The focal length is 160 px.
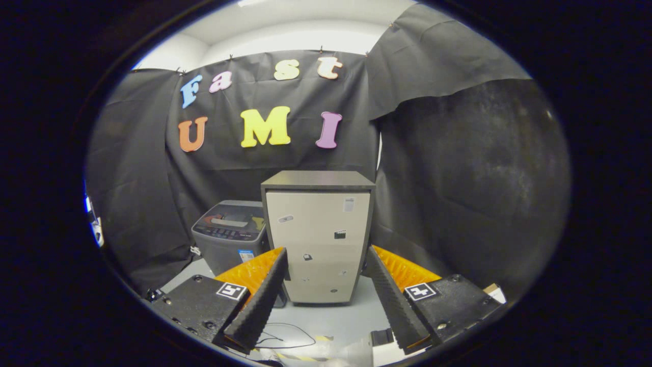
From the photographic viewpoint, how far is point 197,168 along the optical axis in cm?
96.7

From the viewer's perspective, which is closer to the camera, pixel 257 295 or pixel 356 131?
pixel 257 295

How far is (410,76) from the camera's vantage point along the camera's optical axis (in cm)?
46.7

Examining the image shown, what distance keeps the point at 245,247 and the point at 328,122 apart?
97.1cm

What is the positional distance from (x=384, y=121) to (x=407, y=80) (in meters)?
0.419

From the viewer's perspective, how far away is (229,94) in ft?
2.847

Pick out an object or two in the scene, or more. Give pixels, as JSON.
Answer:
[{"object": "pale grey floor", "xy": [331, 318]}, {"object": "thin black wire", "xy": [285, 336]}]

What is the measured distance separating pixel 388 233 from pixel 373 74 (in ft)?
3.921

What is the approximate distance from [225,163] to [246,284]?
1.188 metres

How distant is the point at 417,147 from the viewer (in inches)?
25.94

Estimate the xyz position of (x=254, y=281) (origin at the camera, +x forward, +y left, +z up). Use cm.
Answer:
(8.5, 5.2, -7.6)

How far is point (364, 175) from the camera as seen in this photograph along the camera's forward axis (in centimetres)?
107.1

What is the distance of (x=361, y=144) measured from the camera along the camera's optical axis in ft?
3.429

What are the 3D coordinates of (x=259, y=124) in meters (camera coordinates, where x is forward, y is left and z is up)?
(0.972, 0.489, 0.475)

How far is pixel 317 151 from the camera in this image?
107.2cm

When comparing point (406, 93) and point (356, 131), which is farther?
point (356, 131)

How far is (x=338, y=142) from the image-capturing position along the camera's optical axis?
1.073m

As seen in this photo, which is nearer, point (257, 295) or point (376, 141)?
point (257, 295)
